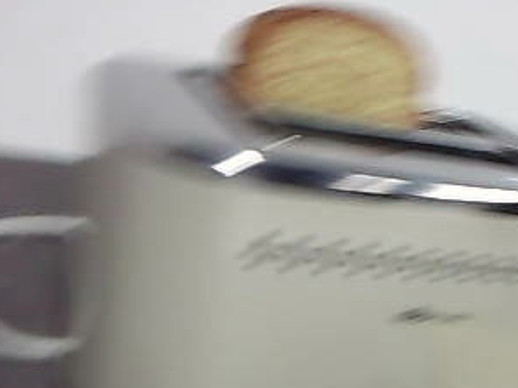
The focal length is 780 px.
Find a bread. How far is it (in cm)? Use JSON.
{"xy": [309, 61], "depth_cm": 36.9}
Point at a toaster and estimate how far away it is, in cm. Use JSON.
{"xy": [290, 274], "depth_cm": 29.4}
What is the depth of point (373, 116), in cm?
39.0
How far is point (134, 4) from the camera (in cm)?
70.1
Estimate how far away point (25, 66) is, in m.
0.690
